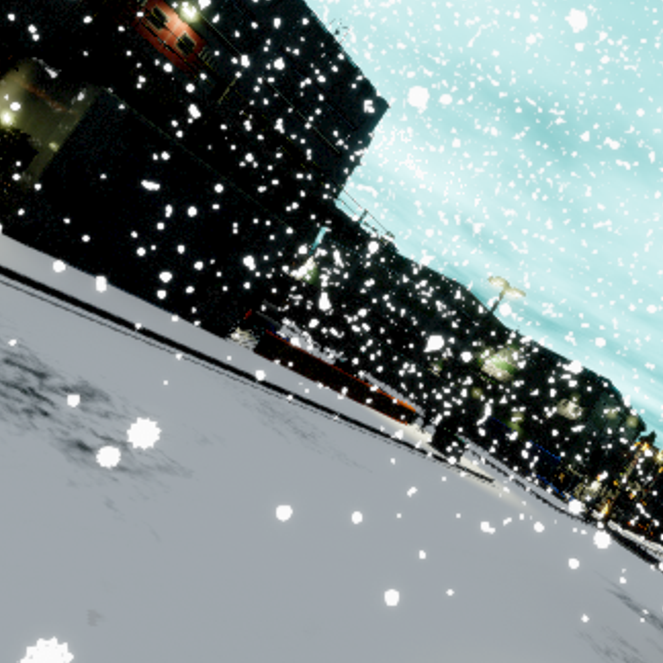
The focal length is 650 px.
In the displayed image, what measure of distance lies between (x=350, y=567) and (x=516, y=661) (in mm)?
3108

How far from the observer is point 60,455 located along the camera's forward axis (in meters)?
8.27

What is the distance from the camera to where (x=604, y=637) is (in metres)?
16.1

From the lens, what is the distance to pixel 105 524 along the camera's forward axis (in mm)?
7283

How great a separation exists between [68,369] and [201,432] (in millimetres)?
2564

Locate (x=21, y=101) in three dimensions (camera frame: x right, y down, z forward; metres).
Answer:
(-10.05, -7.66, 22.09)

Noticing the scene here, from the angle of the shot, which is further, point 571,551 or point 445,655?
point 571,551

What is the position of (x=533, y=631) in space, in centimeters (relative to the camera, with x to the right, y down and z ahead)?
(395, 571, 1290)

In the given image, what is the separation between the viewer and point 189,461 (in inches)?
422

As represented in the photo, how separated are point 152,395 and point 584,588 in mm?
15861

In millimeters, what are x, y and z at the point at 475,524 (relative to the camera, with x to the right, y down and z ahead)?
(4596, 5935, 20725)

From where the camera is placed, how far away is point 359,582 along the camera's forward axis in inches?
393

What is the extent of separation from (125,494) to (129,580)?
1.85 metres

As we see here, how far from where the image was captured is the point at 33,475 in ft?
24.3

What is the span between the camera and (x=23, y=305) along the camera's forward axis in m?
14.0

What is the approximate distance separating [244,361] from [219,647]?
669 inches

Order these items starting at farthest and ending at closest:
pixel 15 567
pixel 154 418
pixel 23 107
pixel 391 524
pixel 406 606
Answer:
pixel 23 107 → pixel 391 524 → pixel 154 418 → pixel 406 606 → pixel 15 567

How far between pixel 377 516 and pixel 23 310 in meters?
8.30

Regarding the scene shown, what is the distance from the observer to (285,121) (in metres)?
32.9

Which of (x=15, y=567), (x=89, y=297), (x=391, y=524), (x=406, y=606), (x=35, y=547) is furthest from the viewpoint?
(x=89, y=297)

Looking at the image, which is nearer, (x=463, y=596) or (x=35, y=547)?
(x=35, y=547)

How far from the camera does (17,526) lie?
6.34 m

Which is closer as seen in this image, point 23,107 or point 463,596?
point 463,596
